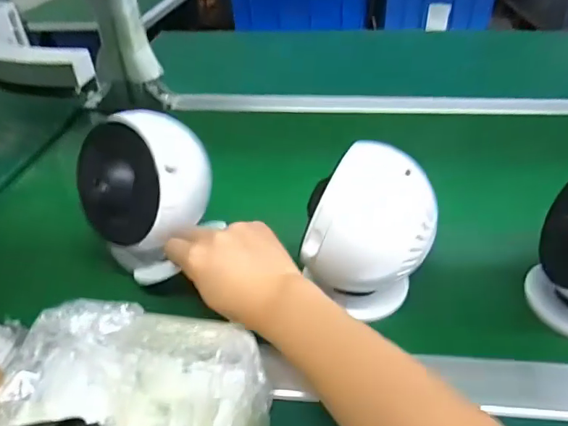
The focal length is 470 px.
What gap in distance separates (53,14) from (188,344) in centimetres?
126.5

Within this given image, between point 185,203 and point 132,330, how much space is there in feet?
0.37

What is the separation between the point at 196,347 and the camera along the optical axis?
0.26 meters

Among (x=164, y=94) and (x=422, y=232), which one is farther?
(x=164, y=94)

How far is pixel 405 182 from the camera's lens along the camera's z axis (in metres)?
0.31

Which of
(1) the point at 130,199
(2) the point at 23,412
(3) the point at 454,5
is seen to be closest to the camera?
(2) the point at 23,412

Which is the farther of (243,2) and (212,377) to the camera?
(243,2)

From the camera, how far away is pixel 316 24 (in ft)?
6.18

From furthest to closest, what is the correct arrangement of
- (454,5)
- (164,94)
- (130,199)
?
1. (454,5)
2. (164,94)
3. (130,199)

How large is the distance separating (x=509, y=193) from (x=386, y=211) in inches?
15.60

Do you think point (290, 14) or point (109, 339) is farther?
point (290, 14)

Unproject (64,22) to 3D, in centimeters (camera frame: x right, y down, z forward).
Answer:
(-58.5, -51.0, 125.2)

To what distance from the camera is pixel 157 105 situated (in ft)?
2.28

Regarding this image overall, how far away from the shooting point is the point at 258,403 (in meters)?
0.24

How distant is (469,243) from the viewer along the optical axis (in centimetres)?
66.2

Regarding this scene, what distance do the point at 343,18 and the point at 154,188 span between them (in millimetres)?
1730

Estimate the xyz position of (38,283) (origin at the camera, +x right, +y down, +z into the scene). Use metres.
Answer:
(-0.280, 0.080, 0.533)

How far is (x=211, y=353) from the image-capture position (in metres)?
0.25

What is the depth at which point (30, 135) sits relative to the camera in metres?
0.76

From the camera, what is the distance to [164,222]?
0.34m

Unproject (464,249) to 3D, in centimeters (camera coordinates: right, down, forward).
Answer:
(25.6, 5.2, 66.8)

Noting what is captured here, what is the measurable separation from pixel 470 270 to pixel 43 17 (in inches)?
47.52

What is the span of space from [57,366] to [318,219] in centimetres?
17.7
